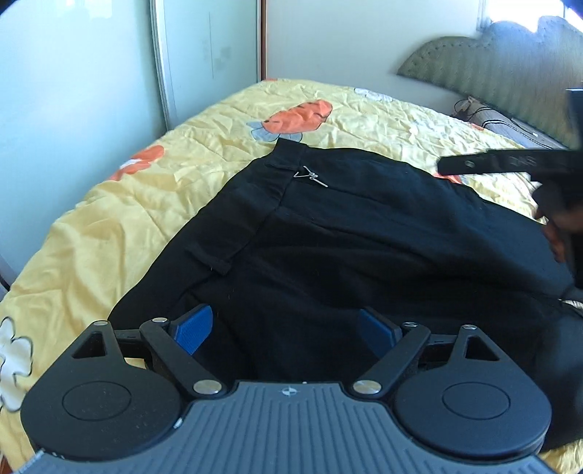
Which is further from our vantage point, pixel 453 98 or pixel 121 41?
pixel 453 98

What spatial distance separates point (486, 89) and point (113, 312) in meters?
1.58

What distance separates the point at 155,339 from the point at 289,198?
0.647 feet

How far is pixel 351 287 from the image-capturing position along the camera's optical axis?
191mm

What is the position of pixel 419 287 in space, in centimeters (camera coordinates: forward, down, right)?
(19.5, 3.4, 10.4)

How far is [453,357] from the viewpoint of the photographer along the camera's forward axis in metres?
0.06

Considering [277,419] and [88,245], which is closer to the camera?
[277,419]

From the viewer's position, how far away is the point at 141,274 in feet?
0.65

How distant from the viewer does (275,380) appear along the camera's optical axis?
138 millimetres

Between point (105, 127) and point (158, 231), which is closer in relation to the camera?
point (158, 231)

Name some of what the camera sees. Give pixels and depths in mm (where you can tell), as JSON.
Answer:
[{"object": "green padded headboard", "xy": [510, 62]}, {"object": "yellow bedspread", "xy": [383, 117], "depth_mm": 478}, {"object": "black pants", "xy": [346, 237], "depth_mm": 212}, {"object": "small metal clasp", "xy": [312, 177], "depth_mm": 285}]

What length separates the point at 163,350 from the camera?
7.5 cm

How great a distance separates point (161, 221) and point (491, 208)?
0.41 metres

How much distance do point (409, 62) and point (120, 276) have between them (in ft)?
4.68

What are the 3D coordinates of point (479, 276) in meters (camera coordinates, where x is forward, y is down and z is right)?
(0.195, 0.029, 0.169)

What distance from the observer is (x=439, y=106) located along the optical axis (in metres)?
1.11

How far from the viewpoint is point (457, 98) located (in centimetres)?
103.8

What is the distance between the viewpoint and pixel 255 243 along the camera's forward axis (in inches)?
8.17
